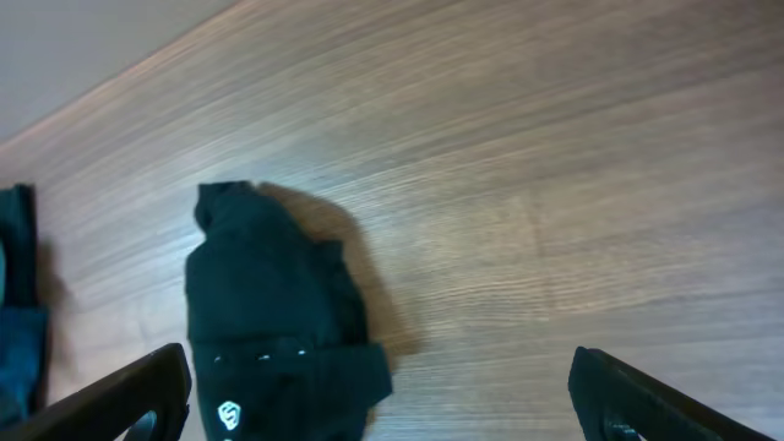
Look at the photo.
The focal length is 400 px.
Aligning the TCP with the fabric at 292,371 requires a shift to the left.
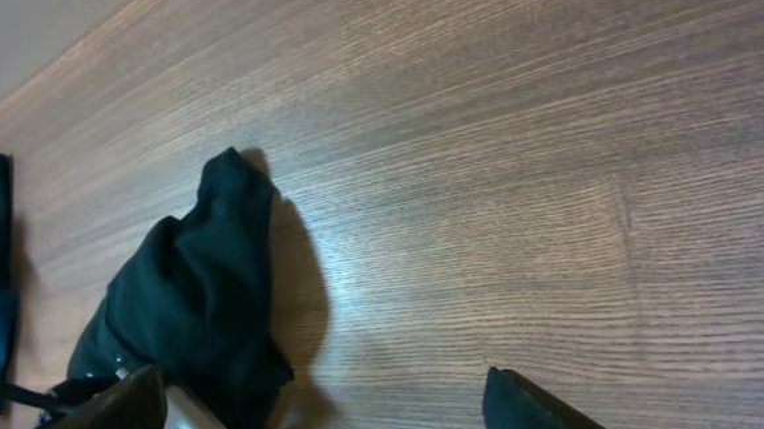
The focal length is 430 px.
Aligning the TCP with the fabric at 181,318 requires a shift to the left.
